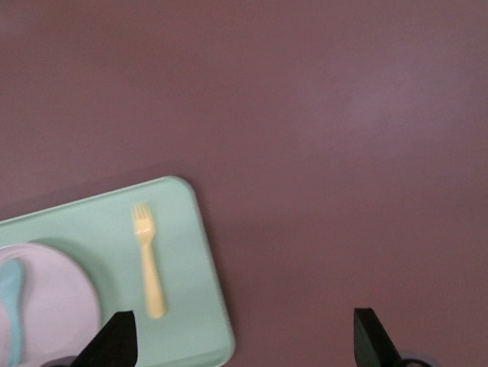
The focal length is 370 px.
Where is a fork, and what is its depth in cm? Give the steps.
Position in the image: (141, 213)
Edge pixels: (141, 204), (158, 317)
Apparent size = √((158 - 141)² + (317 - 204)²) = 114 px
Actual size ≈ 15.5 cm
Depth = focal length × actual size / apparent size = 370 × 15.5 / 114 = 50.3 cm
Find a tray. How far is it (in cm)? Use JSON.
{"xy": [189, 340], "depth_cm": 50.2}
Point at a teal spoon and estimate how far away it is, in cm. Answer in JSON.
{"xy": [10, 278], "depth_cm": 49.1}
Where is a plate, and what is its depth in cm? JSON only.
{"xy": [60, 307], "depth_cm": 50.4}
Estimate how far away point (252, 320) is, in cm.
50.1
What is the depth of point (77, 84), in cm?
49.6
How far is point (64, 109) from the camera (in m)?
0.499
